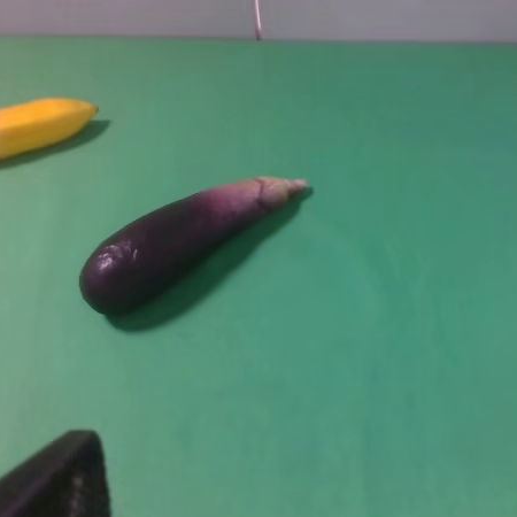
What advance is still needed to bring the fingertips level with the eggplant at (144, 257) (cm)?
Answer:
Roughly 30.6 centimeters.
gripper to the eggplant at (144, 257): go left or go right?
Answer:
Left.
